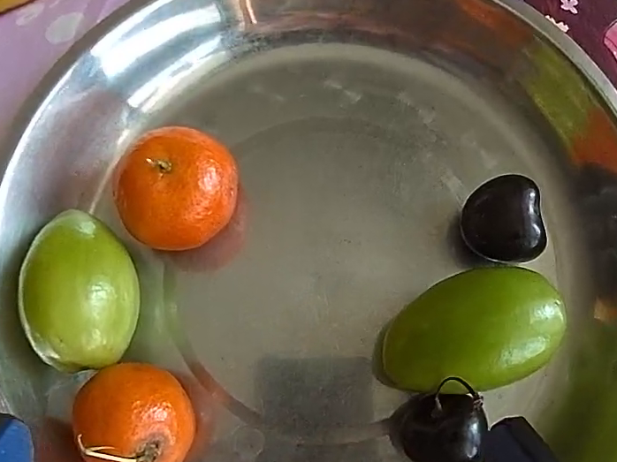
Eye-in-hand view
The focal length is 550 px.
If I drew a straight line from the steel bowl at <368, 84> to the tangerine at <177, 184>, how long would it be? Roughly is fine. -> About 0.09 metres.
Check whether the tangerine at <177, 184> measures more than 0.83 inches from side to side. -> Yes
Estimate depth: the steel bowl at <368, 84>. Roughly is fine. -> Depth: 0.20 metres.
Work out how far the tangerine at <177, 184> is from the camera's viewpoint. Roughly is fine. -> Around 0.16 metres.
